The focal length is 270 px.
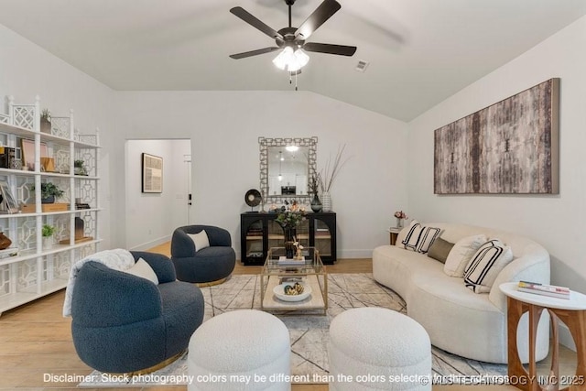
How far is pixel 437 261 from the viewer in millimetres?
2961

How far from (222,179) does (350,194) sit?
2.40 metres

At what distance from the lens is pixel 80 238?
3641 millimetres

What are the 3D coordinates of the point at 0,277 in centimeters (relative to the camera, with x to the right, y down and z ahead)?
(-309, 87, 284)

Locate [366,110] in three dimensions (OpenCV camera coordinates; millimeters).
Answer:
(1366, -1578, 4980)

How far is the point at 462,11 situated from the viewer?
2.25 metres

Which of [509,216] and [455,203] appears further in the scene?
[455,203]

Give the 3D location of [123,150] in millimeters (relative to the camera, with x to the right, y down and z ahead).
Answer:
(-3152, -833, 4988)

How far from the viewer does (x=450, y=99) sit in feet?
12.1

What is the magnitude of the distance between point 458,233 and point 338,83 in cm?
280

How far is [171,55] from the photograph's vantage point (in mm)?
3633

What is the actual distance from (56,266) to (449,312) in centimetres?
450

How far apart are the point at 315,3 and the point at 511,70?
203cm

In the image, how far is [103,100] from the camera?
14.9ft

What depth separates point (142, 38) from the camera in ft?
10.4

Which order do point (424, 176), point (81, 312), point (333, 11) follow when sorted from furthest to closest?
point (424, 176) > point (333, 11) > point (81, 312)

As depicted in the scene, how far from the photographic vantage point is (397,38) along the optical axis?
2832mm

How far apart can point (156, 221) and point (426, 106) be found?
19.0 feet

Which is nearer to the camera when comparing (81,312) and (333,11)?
(81,312)

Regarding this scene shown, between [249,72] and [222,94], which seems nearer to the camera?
[249,72]

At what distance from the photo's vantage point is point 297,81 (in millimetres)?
4520

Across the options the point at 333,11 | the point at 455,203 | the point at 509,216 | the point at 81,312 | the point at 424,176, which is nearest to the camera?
the point at 81,312

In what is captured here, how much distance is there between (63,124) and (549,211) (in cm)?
557
